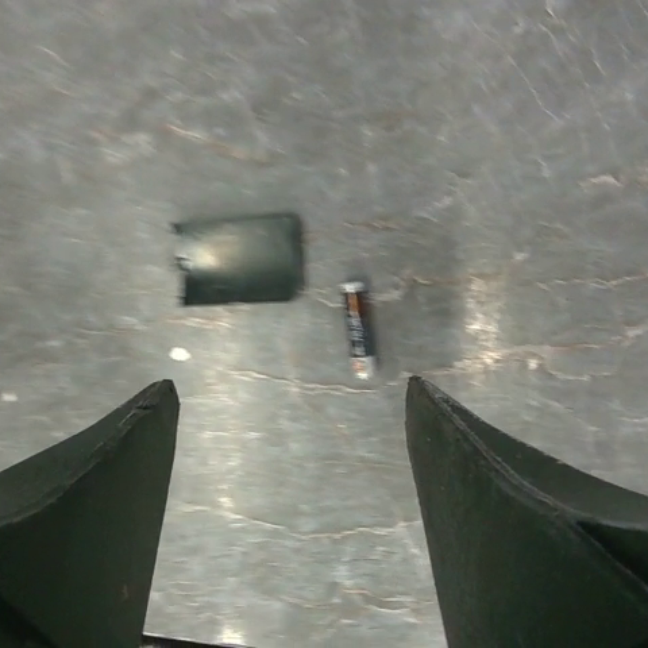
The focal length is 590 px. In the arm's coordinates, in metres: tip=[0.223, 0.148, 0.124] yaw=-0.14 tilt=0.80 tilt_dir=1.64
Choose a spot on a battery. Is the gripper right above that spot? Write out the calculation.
Battery: pixel (355, 296)
Spot straight below the gripper: (347, 337)
Offset right in the picture ≈ 0.003 m
Offset up in the picture ≈ 0.019 m
Picture right, in the arm's axes = (cos(yaw), sin(yaw)) = (cos(-0.14), sin(-0.14)) = (0.990, -0.140)
Picture up, in the arm's axes = (-sin(yaw), cos(yaw)) = (0.140, 0.990)
Move = offset right × picture right + offset up × picture up = 0.003 × (0.990, -0.140) + 0.019 × (0.140, 0.990) = (0.006, 0.018) m
Goal = tip + move = (0.223, 0.148) + (0.006, 0.018) = (0.229, 0.166) m
Distance to move = √(0.006² + 0.018²) = 0.019 m
Lined up (within 0.02 m)? 0.019 < 0.02, so yes
